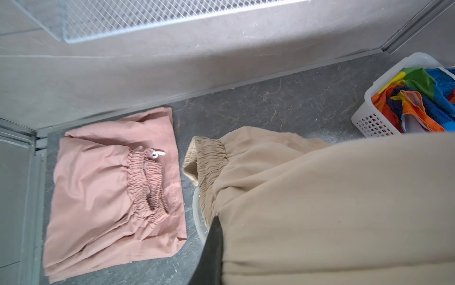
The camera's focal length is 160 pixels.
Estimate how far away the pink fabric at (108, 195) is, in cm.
35.9
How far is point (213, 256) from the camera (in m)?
0.067
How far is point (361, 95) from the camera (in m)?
0.508
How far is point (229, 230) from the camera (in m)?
0.080
